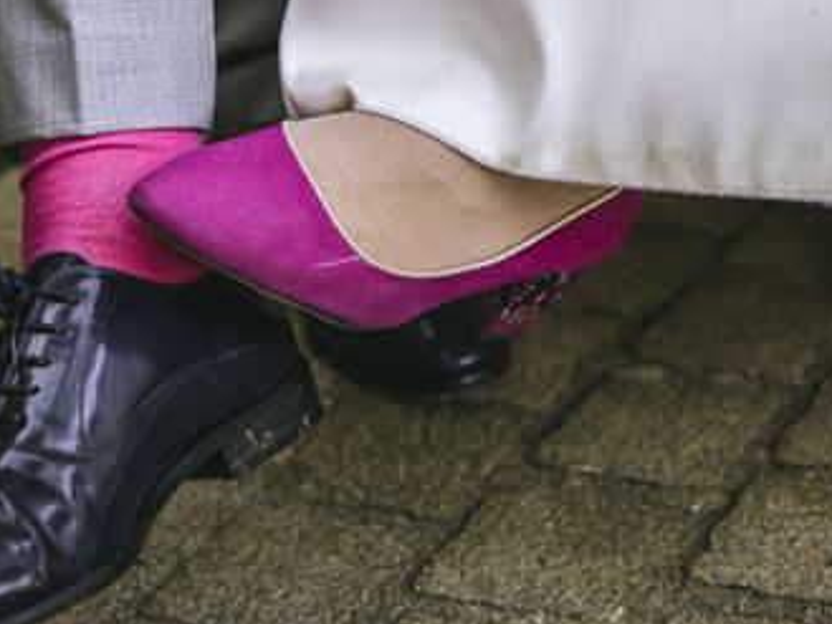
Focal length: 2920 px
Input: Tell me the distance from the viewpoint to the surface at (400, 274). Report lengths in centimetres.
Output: 147.4 centimetres
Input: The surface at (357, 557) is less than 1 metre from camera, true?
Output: No
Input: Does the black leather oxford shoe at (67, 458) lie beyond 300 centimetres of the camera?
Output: No
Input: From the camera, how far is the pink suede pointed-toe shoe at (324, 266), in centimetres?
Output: 144.0 centimetres
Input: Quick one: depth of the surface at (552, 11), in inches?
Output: 57.3 inches
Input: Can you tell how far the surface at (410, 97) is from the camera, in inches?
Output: 58.3 inches
